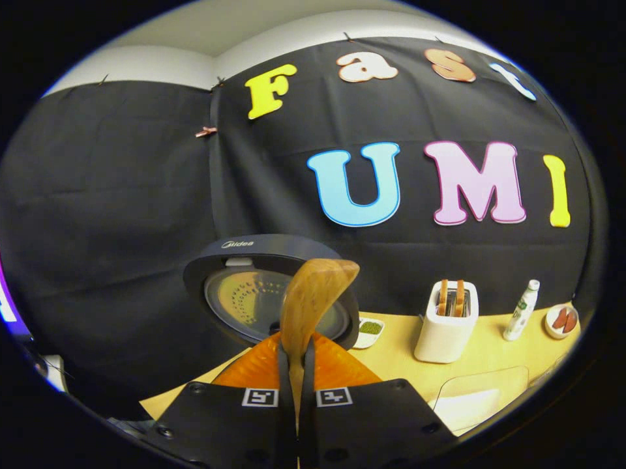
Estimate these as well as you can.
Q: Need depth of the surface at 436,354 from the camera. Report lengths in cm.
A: 34.4 centimetres
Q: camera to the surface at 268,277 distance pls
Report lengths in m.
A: 0.191 metres
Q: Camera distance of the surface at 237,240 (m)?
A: 0.202 metres
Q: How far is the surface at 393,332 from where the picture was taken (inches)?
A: 21.4 inches
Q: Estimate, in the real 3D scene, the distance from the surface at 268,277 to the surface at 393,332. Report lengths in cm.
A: 54.4 centimetres
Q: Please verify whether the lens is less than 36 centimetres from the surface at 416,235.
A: no
